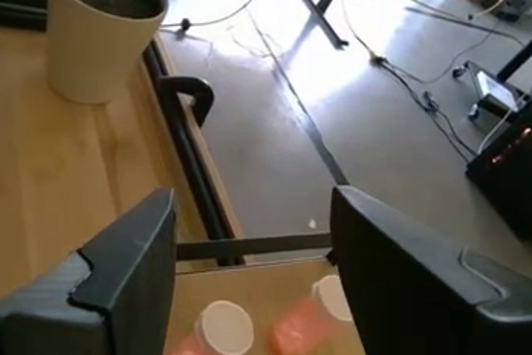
Trimming the picture from its right side, which would disappear sooner: the white cap at [223, 325] or the pink bottle at [318, 314]?
the pink bottle

Counting objects from the left edge of the photo, would the pink bottle at [318, 314] be counted before the white cap at [223, 325]?
no

